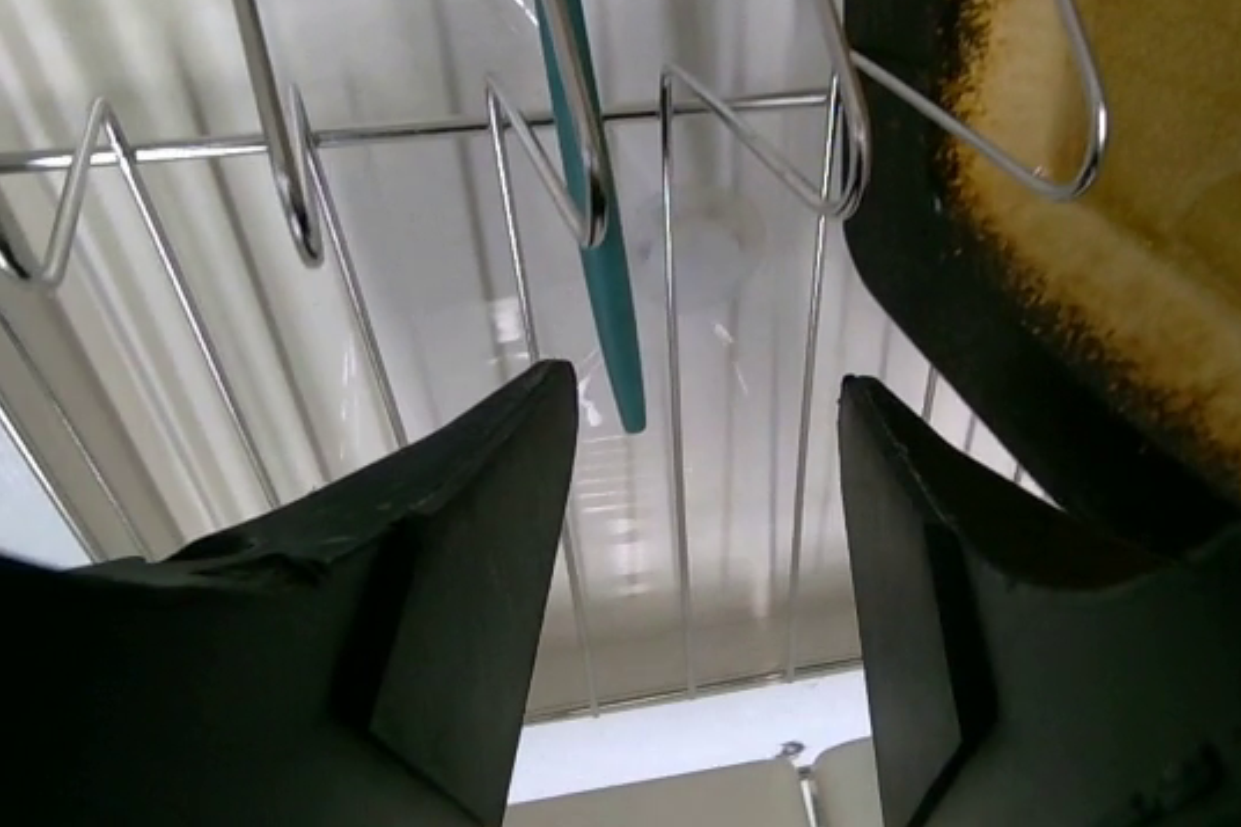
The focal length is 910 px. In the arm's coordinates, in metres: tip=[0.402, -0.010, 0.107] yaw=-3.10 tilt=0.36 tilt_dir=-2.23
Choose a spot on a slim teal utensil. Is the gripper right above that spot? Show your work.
Slim teal utensil: at (607, 272)
Going straight down, the gripper lands at: (640, 179)
Gap right in the picture ≈ -0.012 m
Gap up in the picture ≈ 0.005 m, ignoring height (the point only appears below the landing spot because of the viewpoint)
Picture right, in the arm's axes = (cos(yaw), sin(yaw)) = (cos(-3.10), sin(-3.10)) = (-0.999, -0.042)
Picture up, in the arm's axes = (-sin(yaw), cos(yaw)) = (0.042, -0.999)
Move = gap right × picture right + gap up × picture up = -0.012 × (-0.999, -0.042) + 0.005 × (0.042, -0.999) = (0.012, -0.004) m
Target = tip + move = (0.402, -0.010) + (0.012, -0.004) = (0.414, -0.014) m
Distance to move = √(0.012² + (-0.004)²) = 0.013 m
Lined up (within 0.02 m)? 0.013 < 0.02, so yes
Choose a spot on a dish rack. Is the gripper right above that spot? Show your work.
Dish rack: at (103, 151)
Going straight down, the gripper lands at: (640, 179)
Gap right in the picture ≈ -0.105 m
Gap up in the picture ≈ 0.019 m
Picture right, in the arm's axes = (cos(yaw), sin(yaw)) = (cos(-3.10), sin(-3.10)) = (-0.999, -0.042)
Picture up, in the arm's axes = (-sin(yaw), cos(yaw)) = (0.042, -0.999)
Move = gap right × picture right + gap up × picture up = -0.105 × (-0.999, -0.042) + 0.019 × (0.042, -0.999) = (0.106, -0.015) m
Target = tip + move = (0.402, -0.010) + (0.106, -0.015) = (0.508, -0.025) m
Distance to move = √(0.106² + (-0.015)²) = 0.107 m
Lined up (within 0.02 m)? 0.107 ≥ 0.02, so no
